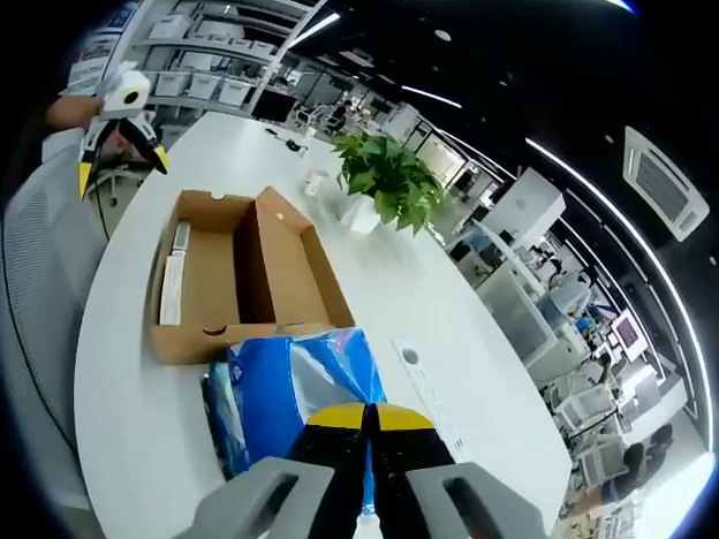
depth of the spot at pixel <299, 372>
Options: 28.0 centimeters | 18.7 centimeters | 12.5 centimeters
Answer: 12.5 centimeters
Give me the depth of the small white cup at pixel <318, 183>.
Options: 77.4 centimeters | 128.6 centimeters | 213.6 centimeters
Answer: 77.4 centimeters
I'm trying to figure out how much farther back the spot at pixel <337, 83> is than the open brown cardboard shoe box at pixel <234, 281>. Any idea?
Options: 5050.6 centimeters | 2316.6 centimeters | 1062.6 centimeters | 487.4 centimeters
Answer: 487.4 centimeters
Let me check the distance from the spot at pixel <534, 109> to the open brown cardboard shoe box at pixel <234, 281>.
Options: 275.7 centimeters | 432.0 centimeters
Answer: 432.0 centimeters
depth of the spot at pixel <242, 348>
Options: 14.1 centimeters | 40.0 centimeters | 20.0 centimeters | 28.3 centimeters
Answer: 14.1 centimeters
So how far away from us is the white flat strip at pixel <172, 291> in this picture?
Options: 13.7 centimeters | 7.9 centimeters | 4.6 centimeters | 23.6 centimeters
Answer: 23.6 centimeters
